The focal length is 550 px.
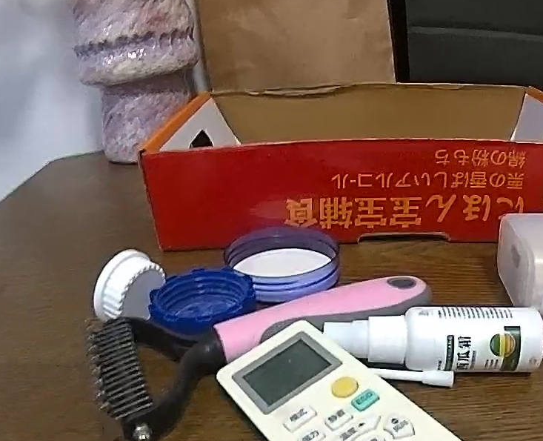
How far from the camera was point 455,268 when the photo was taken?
0.321m

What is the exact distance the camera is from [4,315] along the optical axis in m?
0.320

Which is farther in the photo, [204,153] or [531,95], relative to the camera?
[531,95]

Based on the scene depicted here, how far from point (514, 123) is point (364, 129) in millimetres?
159

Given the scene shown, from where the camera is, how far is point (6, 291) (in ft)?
1.150

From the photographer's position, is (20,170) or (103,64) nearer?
(103,64)

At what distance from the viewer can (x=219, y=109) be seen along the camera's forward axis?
1.842 feet

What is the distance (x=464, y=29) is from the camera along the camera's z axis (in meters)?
0.523

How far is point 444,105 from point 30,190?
0.443 m

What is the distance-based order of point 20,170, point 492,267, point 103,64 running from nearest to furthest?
1. point 492,267
2. point 103,64
3. point 20,170

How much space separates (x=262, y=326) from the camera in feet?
0.798

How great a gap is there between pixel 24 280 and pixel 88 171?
262mm

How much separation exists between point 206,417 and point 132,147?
1.402 feet

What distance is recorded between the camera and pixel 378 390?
19.1cm

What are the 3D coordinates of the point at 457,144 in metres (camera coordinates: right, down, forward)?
(0.112, -0.049, 0.324)

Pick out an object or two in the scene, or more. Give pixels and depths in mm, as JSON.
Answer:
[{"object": "blue cap", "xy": [200, 302], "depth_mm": 268}, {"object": "open red cardboard box", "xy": [385, 190], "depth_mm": 342}, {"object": "white spray bottle", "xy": [459, 339], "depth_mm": 218}, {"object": "pink-handled pet comb", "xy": [244, 335], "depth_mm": 240}, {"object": "white cap", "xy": [126, 279], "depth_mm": 270}, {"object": "lilac lid", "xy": [281, 257], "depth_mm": 336}]

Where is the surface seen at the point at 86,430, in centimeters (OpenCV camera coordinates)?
(-8.1, 8.9, 21.8)

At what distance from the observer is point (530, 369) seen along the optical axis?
216 mm
